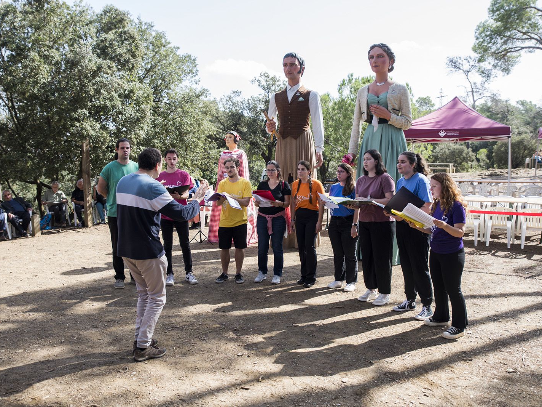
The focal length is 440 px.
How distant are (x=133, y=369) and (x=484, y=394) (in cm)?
262

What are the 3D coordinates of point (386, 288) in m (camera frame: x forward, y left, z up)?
(5.07, -1.34, -0.99)

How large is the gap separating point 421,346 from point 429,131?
915 centimetres

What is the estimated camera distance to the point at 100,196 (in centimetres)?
1375

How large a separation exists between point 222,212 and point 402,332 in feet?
9.30

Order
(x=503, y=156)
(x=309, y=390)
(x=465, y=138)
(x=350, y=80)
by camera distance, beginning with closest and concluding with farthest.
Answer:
(x=309, y=390) < (x=465, y=138) < (x=350, y=80) < (x=503, y=156)

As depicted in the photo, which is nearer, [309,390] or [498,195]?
[309,390]

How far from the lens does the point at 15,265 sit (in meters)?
7.69

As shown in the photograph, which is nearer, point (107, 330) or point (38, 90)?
point (107, 330)

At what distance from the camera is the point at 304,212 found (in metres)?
5.91

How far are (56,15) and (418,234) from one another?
50.9 feet

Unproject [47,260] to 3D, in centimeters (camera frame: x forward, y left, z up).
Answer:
(810, 412, -105)

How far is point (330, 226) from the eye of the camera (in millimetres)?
5665

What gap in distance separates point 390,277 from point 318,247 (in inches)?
154

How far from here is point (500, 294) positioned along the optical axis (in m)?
5.51

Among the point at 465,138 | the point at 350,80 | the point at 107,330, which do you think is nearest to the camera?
the point at 107,330

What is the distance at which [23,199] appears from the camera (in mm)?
11814

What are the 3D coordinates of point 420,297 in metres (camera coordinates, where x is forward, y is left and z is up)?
(4.66, -1.60, -1.00)

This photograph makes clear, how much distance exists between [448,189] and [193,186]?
3.88m

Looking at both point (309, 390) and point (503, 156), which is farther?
point (503, 156)

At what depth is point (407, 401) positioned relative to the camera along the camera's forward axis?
2.96 meters

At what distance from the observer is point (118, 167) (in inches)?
224

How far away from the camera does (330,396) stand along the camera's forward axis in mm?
3031
